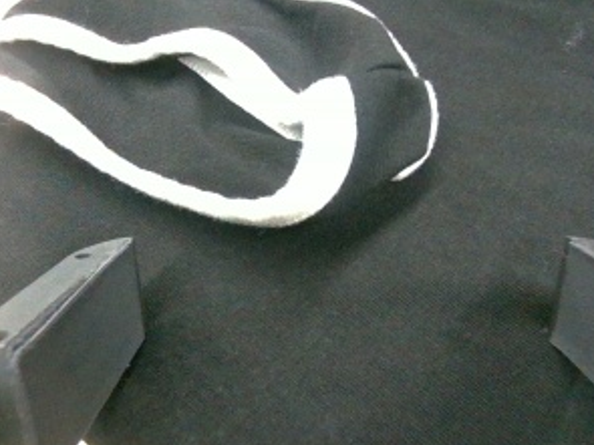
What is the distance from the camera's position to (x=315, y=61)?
12.7 centimetres

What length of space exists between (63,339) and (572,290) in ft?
0.29

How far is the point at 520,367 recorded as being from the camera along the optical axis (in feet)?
0.28

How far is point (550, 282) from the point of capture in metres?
0.09

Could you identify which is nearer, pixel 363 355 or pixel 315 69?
pixel 363 355

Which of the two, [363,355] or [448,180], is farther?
[448,180]

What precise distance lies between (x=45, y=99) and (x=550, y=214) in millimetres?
128

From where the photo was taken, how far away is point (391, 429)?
8.2 centimetres

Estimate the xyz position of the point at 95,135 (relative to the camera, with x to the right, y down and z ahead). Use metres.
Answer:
(-0.054, -0.023, 0.119)

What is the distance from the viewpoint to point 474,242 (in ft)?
0.32

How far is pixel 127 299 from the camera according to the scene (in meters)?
0.08

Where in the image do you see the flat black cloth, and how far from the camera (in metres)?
[367,321], 0.091 metres

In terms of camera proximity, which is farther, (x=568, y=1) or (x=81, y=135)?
(x=568, y=1)

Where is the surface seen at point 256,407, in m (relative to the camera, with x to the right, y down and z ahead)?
(-0.008, 0.036, 0.084)

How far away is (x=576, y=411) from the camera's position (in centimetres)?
8.0

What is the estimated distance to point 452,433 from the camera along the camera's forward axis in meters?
0.08

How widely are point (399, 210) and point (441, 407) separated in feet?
0.14

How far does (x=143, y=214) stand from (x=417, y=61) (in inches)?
3.84
